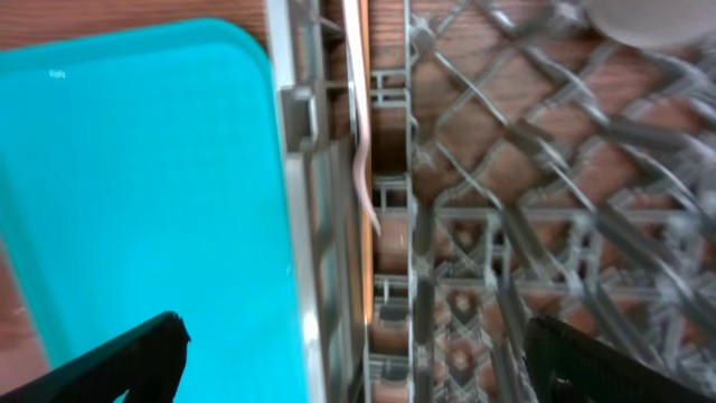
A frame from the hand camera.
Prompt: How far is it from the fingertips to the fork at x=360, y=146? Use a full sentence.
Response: The distance from the fingertips to the fork at x=360, y=146 is 14.8 cm.

